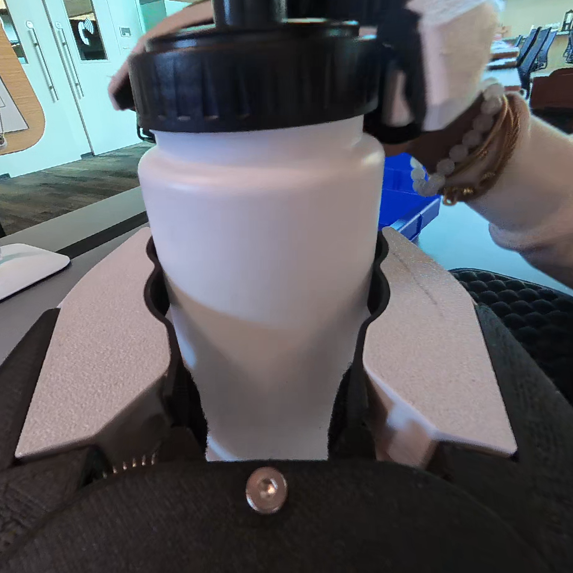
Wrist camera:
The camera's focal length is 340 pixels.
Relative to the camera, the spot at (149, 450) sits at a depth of 7 cm.
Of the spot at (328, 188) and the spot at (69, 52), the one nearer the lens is the spot at (328, 188).
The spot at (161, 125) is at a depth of 7 cm.
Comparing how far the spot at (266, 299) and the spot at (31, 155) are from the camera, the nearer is the spot at (266, 299).
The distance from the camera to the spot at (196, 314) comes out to 10 cm.
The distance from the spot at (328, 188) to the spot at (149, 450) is 7 cm.
